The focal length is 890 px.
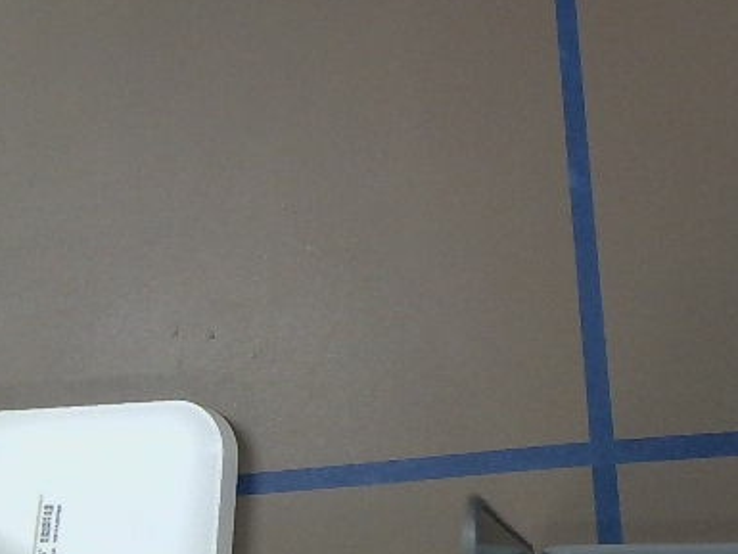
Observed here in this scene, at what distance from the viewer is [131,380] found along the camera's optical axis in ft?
1.499

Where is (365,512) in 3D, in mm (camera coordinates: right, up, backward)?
(-2, -104, -390)

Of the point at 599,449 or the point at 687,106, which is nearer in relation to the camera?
the point at 599,449

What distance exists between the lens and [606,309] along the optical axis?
38.2cm

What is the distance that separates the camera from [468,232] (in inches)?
16.45

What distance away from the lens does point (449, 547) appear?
37.1 cm

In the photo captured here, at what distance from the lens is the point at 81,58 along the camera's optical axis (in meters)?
0.544

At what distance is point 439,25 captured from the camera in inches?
18.22

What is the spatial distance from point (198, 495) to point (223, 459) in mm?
19

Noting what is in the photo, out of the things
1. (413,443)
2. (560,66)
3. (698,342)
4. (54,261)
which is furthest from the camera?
(54,261)

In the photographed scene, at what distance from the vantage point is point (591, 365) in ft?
1.232

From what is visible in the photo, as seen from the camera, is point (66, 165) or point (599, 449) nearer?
point (599, 449)

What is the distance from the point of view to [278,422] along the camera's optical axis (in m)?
0.420

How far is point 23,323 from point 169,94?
147mm

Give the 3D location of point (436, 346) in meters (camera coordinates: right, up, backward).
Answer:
(0.031, -0.032, -0.404)

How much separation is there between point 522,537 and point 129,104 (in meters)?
0.331

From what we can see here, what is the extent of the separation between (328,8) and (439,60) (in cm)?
7.6

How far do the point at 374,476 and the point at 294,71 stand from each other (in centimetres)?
22.2

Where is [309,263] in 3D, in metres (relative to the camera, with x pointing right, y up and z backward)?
(-0.029, 0.006, -0.443)

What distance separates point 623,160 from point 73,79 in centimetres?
32.4

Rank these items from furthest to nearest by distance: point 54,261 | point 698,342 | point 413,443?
1. point 54,261
2. point 413,443
3. point 698,342

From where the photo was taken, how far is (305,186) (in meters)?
0.459

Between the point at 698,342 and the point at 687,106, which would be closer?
the point at 698,342
